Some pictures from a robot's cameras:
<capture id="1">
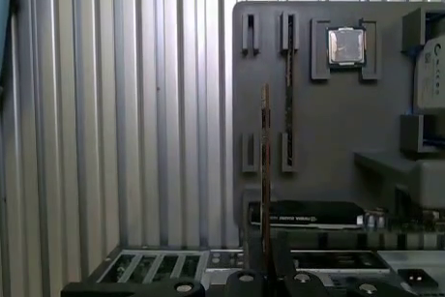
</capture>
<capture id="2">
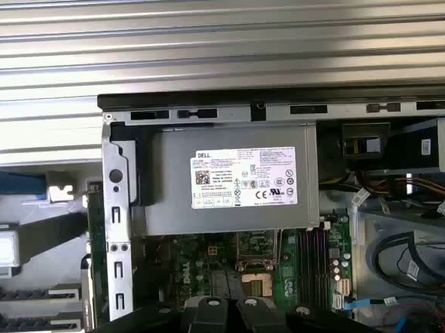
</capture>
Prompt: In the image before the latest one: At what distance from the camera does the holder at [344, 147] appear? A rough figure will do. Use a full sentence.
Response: From the lens, the holder at [344, 147] is about 37 centimetres away.

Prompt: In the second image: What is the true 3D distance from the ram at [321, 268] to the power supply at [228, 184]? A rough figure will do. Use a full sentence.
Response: The direct distance between the ram at [321, 268] and the power supply at [228, 184] works out to 21 centimetres.

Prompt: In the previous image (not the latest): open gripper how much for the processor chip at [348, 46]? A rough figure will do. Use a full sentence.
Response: The real-world width of the processor chip at [348, 46] is close to 3 centimetres.

